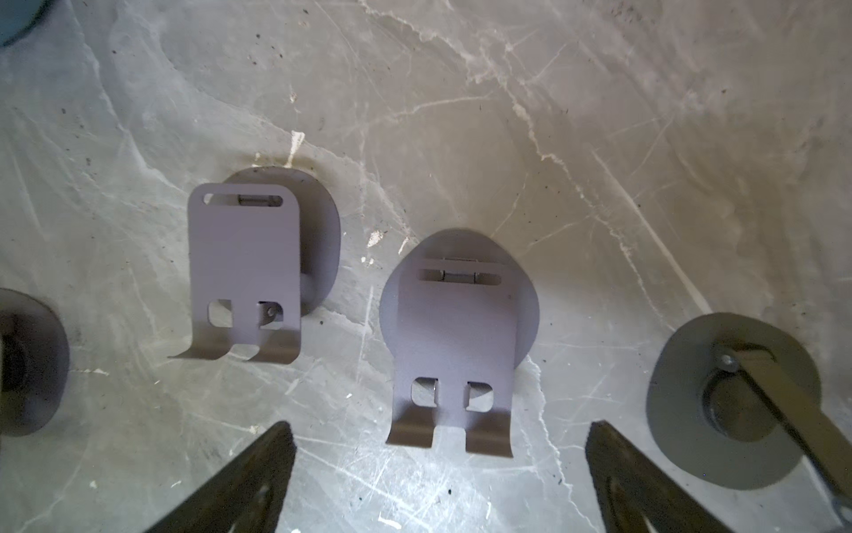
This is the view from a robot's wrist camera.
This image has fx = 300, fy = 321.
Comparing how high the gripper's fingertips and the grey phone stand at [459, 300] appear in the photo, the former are lower.
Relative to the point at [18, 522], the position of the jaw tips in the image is higher.
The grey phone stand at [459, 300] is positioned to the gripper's right.
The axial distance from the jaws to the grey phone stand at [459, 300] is 0.063 meters.
